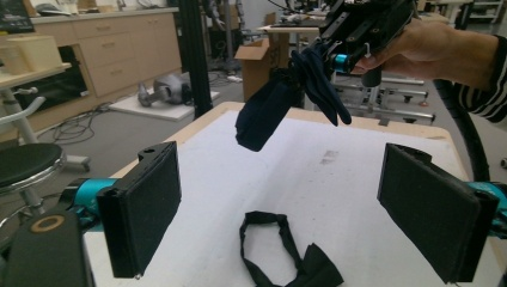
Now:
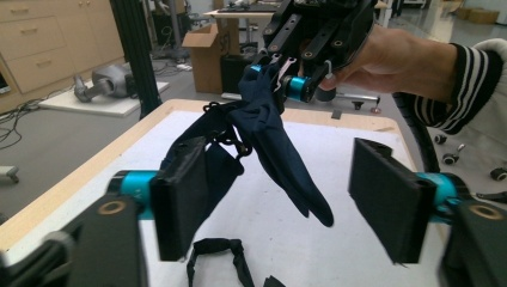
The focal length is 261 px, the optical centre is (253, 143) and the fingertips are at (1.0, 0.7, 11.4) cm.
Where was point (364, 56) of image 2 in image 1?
[401, 43]
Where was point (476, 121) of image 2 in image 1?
out of view
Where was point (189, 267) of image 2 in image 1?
[241, 231]
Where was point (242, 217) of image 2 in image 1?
[288, 198]
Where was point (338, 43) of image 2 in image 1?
[376, 30]
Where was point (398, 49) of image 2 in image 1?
[435, 38]
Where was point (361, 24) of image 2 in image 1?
[398, 17]
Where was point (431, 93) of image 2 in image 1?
[471, 80]
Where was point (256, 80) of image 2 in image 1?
[309, 54]
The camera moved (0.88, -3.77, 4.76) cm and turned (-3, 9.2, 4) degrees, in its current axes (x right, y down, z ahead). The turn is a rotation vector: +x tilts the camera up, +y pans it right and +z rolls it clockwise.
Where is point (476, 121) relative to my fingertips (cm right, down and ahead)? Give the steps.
Same point in image 1: out of view, so can't triangulate
Estimated depth ≈ 26.2 cm
Right of the camera ≈ 22.7 cm
Down from the camera ≈ -2.3 cm
Offset = (right, down, depth) - fingertips = (22.7, -2.3, 26.2) - (1.0, 0.7, 11.4) = (21.7, -3.0, 14.8) cm
Between the fingers? no
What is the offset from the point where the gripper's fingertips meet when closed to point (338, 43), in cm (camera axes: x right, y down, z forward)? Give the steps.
Same point in image 1: (376, 30)
Lens distortion: too large to triangulate
Estimated depth ≈ 17.8 cm
Right of the camera = (x - centre x) × depth / focal length = (338 - 253) × 17.8 / 261 = 5.8 cm
Down from the camera = (y - centre y) × depth / focal length = (43 - 143) × 17.8 / 261 = -6.8 cm
Offset = (right, down, depth) - fingertips = (5.8, -6.8, 17.8) - (1.0, 0.7, 11.4) = (4.8, -7.5, 6.4) cm
Between the fingers? no
